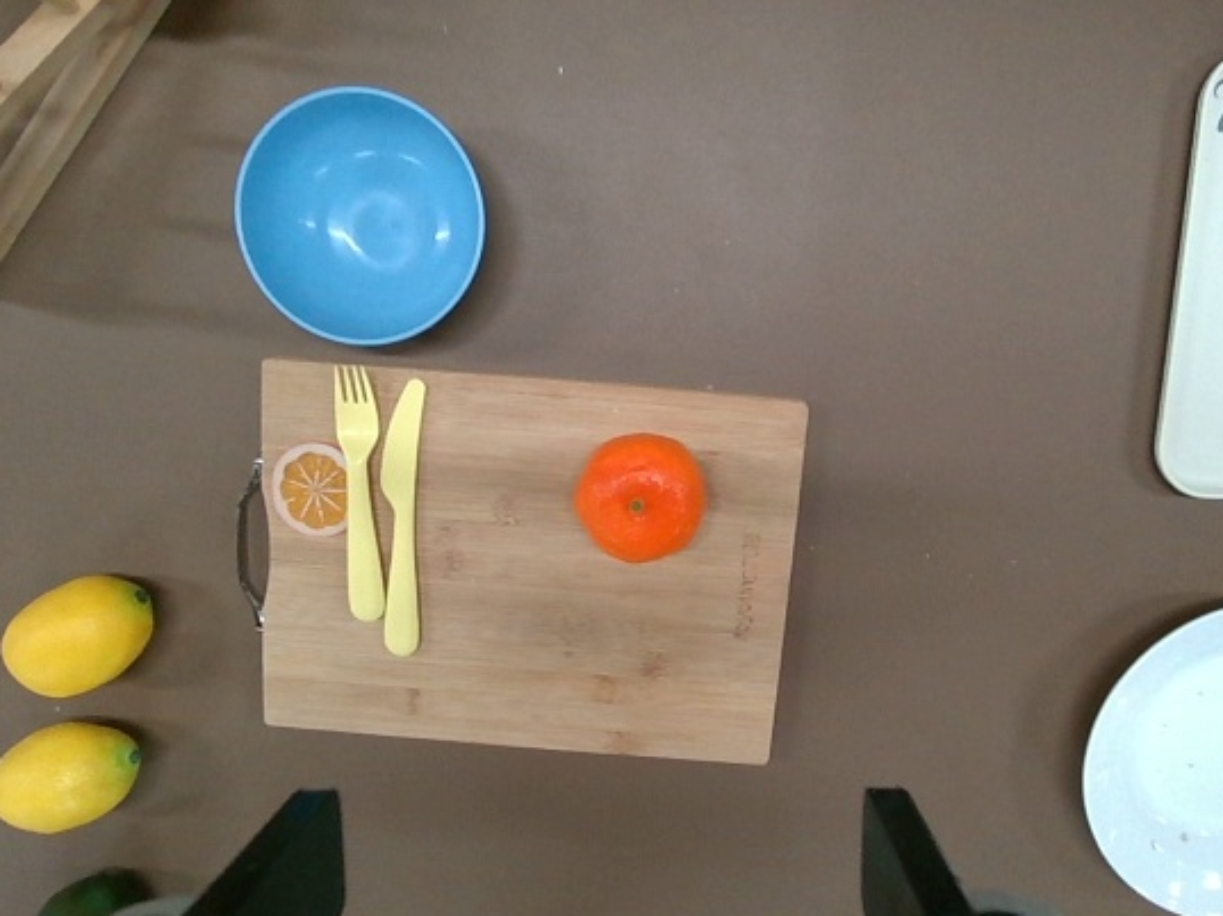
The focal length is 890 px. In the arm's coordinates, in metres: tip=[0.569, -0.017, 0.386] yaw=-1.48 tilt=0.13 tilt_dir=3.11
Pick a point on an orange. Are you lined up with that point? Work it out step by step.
Orange: at (641, 488)
Where the gripper would land: (651, 459)
Error right in the image ≈ -0.005 m
Error up in the image ≈ -0.015 m
Image right, in the arm's axes = (cos(yaw), sin(yaw)) = (cos(-1.48), sin(-1.48)) = (0.091, -0.996)
Image up, in the arm's axes = (-sin(yaw), cos(yaw)) = (0.996, 0.091)
Move = error right * image right + error up * image up = -0.005 * (0.091, -0.996) + (-0.015) * (0.996, 0.091) = (-0.015, 0.004) m
Target = tip + move = (0.569, -0.017) + (-0.015, 0.004) = (0.554, -0.013) m
Distance to move = sqrt((-0.015)^2 + 0.004^2) = 0.016 m
Lined up (within 0.02 m)? 0.016 < 0.02, so yes
